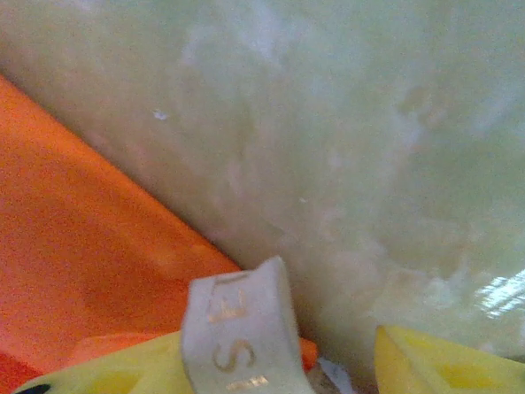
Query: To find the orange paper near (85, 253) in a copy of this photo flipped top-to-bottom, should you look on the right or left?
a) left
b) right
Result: a
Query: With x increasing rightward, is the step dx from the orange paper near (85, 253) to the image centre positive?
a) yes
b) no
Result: a
